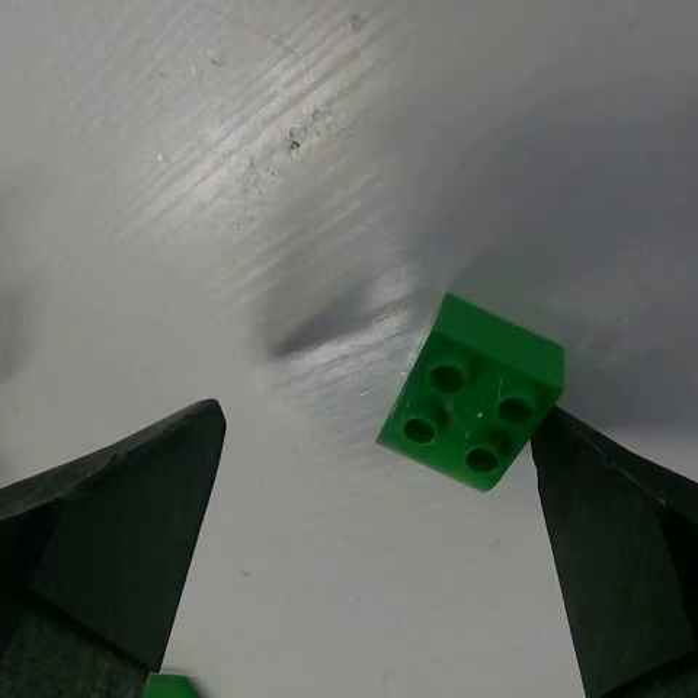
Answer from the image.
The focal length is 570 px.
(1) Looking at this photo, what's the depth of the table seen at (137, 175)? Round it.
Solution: approximately 6 inches
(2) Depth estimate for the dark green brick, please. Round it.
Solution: approximately 5 inches
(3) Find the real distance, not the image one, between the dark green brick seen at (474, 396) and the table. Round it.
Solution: approximately 4 inches
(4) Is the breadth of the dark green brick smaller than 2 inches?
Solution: yes
